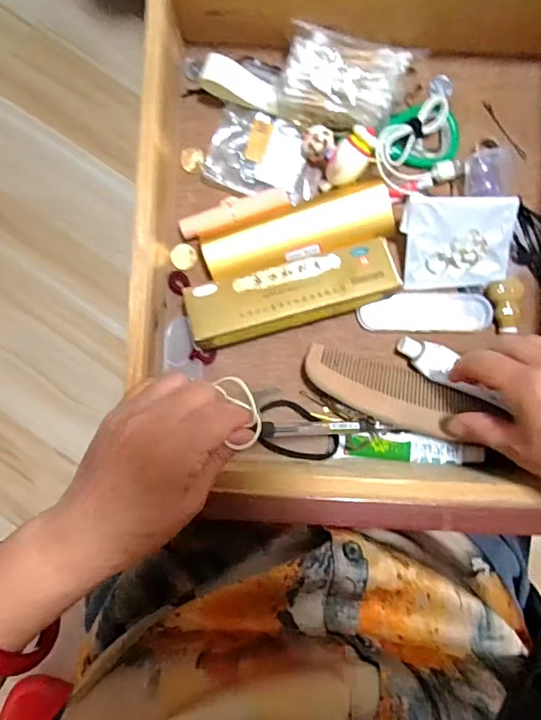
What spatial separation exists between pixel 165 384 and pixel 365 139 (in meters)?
0.223

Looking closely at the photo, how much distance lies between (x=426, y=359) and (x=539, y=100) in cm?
22.1

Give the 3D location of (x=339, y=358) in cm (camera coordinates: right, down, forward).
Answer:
(5.3, -0.1, 38.7)

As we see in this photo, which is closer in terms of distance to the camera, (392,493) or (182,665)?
(182,665)

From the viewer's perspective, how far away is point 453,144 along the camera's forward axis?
390 millimetres

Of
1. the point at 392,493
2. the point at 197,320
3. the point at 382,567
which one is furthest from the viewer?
the point at 197,320

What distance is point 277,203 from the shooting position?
0.378 meters

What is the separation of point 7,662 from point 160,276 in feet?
0.827

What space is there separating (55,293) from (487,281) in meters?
0.681

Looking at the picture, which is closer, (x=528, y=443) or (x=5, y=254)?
(x=528, y=443)

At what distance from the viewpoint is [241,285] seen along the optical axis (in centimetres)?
36.2

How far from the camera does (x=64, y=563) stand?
0.833ft

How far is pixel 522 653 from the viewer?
0.296m

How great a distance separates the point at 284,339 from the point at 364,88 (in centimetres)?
18.8

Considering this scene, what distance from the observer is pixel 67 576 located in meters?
0.254

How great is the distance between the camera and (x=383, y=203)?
14.57 inches

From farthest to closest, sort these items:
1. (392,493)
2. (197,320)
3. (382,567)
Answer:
(197,320) > (392,493) > (382,567)

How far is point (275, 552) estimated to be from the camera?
32.6 centimetres

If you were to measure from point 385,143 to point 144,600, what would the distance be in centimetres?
36.8

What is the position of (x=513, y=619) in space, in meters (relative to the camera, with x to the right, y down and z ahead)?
(0.174, 0.186, 0.360)

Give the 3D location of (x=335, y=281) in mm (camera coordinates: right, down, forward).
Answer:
(47, -57, 362)

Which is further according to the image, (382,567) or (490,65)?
(490,65)

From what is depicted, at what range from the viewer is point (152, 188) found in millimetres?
332
